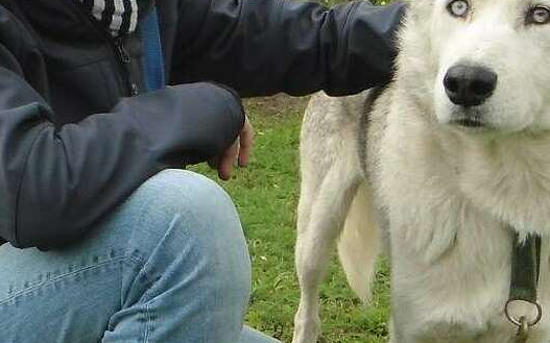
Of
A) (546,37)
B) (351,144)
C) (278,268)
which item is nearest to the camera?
(546,37)

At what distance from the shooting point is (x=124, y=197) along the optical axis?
156 centimetres

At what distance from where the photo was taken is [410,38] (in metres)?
2.17

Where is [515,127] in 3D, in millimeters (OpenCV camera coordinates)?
(502, -92, 1839)

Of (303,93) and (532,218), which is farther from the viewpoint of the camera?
(303,93)

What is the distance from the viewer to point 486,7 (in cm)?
195

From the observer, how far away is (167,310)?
5.12 ft

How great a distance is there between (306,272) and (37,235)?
1639 millimetres

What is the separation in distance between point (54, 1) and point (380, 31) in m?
0.93

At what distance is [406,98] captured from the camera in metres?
2.21

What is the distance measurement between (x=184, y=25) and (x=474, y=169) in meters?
0.82

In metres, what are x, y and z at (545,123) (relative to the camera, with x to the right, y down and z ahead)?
(0.60, -0.11, 1.96)

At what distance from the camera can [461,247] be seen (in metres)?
2.07

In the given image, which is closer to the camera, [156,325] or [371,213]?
[156,325]

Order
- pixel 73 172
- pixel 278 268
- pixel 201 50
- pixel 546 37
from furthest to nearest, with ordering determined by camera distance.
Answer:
1. pixel 278 268
2. pixel 201 50
3. pixel 546 37
4. pixel 73 172

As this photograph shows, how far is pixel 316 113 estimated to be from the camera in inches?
122

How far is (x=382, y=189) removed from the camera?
7.62 feet

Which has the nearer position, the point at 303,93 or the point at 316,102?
the point at 303,93

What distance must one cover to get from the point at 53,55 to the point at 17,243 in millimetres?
453

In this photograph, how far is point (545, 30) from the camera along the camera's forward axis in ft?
6.34

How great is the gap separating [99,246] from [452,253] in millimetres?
888

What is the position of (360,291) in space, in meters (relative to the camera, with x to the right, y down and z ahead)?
(0.30, 0.42, 3.12)

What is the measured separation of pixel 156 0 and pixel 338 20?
21.0 inches
